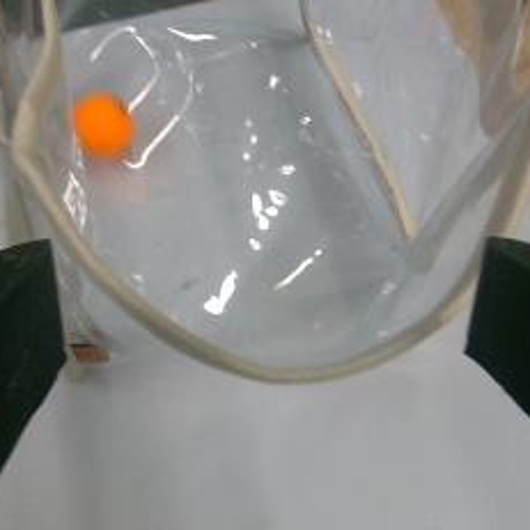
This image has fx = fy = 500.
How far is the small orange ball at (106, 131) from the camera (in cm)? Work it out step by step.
Real size ≈ 4.4 cm
Edges: (90, 94), (116, 155)
Size in pixels = √((116 − 90)² + (155 − 94)²) = 66 px
Depth = focal length × real size ÷ size in pixels = 500 × 4.4 ÷ 66 = 33.3 cm
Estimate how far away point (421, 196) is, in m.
0.35
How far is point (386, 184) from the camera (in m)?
0.35
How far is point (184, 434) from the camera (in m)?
0.30
